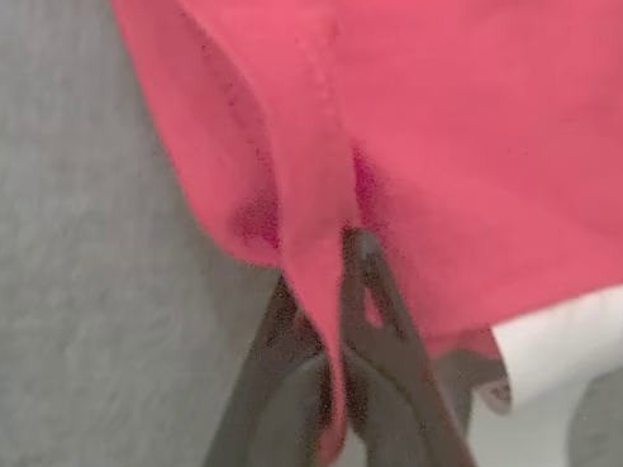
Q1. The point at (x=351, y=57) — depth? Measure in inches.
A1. 4.5 inches

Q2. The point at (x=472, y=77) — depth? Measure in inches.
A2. 4.8 inches

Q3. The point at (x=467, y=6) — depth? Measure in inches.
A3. 4.8 inches

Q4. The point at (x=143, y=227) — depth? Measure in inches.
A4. 4.2 inches

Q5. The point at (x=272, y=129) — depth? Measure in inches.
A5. 3.8 inches

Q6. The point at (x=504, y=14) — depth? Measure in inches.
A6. 4.9 inches

